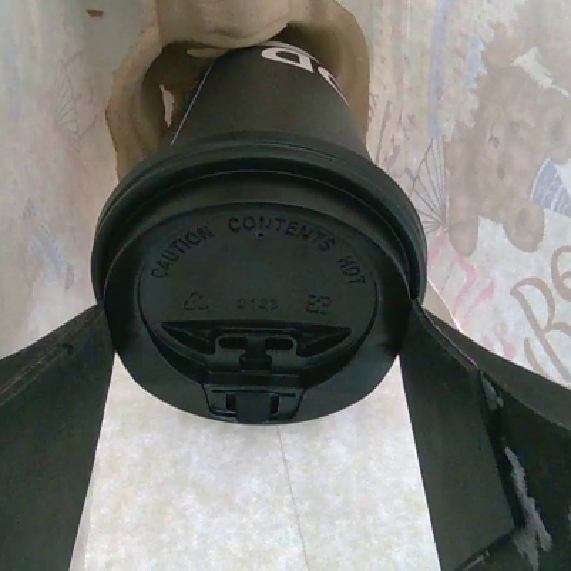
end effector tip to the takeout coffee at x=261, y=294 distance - 0.025 metres
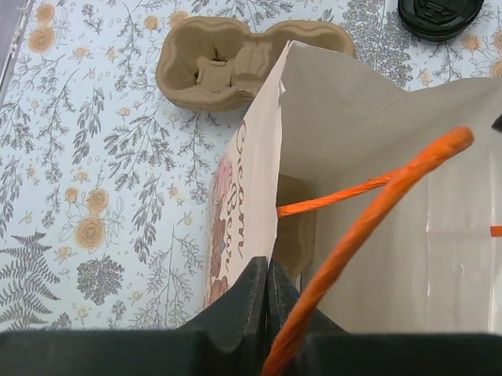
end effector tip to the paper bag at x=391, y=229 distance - 0.131 metres
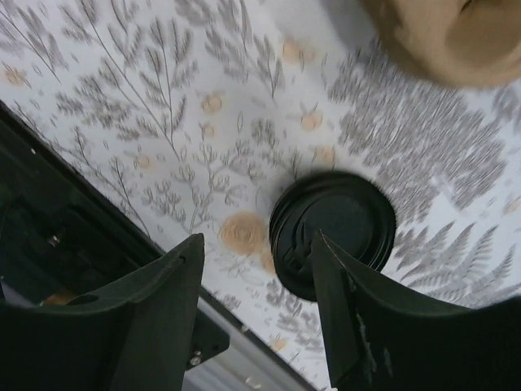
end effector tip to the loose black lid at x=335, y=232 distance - 0.101 metres
